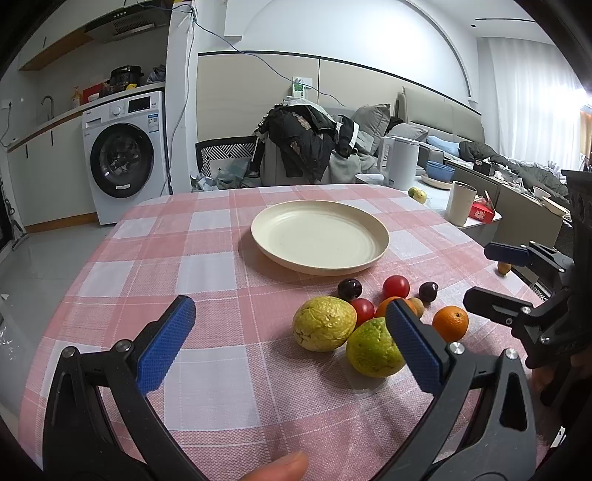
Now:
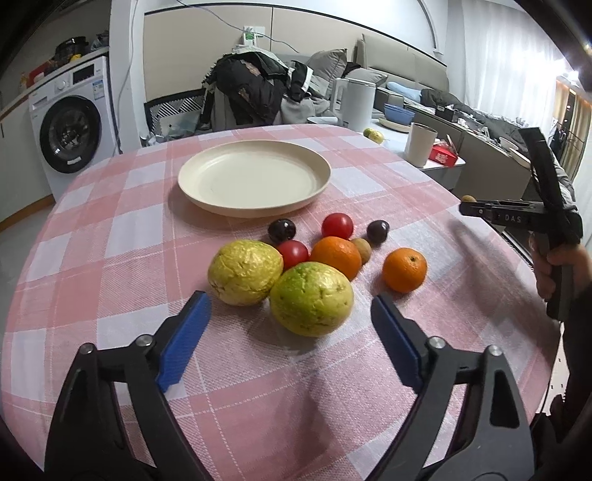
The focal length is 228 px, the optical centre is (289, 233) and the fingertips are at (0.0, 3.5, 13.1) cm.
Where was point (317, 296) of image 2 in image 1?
[390, 344]
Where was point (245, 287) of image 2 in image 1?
[329, 336]
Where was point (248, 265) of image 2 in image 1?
[334, 318]
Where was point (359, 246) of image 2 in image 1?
[416, 304]
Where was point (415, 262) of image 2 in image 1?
[459, 318]
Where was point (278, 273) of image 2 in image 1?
[353, 325]
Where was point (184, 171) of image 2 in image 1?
[255, 224]
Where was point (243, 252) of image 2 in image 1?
[329, 307]
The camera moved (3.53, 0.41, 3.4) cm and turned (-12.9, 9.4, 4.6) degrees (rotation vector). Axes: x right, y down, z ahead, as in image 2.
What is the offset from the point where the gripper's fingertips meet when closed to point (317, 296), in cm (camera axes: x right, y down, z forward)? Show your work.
Match in image 1: (390, 344)
Lens distortion: too large to triangulate
Depth by eye ~ 12.6 cm
Right of the camera = (x - centre x) * depth / focal length = (317 - 289) * 12.6 / 228 = 1.5 cm
Down from the camera = (y - centre y) * depth / focal length = (296 - 233) * 12.6 / 228 = 3.5 cm
From the fingertips = (right, down, depth) - fingertips = (1.5, 3.5, 12.6) - (0.0, 3.5, 13.1) = (1.5, 0.0, -0.5) cm
If I closed now, would that point be between the fingertips? yes
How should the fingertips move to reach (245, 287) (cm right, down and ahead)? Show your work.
Match in image 1: (329, 336)
Lens distortion: too large to triangulate
Depth by eye ~ 14.2 cm
Right of the camera ~ -2.9 cm
Down from the camera ~ 3.5 cm
From the fingertips = (right, down, depth) - fingertips = (-2.9, 3.5, 14.2) - (0.0, 3.5, 13.1) = (-2.9, 0.0, 1.1) cm
If I closed now, would that point be between the fingertips? maybe
